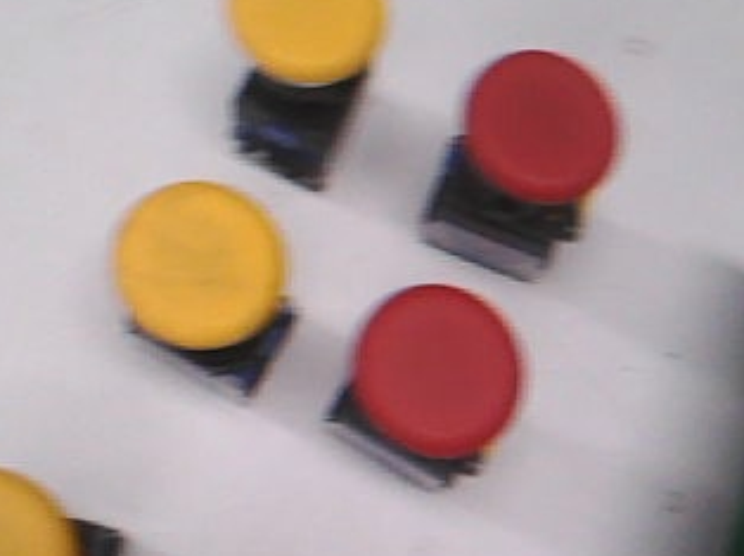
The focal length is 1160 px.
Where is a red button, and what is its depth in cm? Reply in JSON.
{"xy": [437, 353], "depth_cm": 25.2}
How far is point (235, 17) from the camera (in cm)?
27.0
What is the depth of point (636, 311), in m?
0.339
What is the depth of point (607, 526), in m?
0.320
